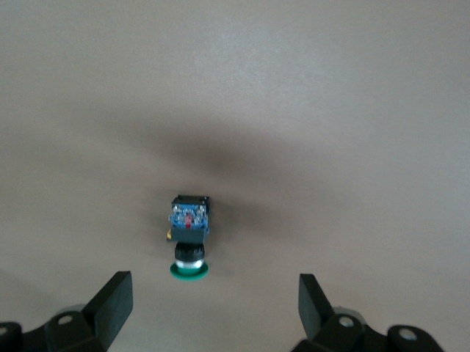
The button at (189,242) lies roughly 0.109 meters from the fingertips.
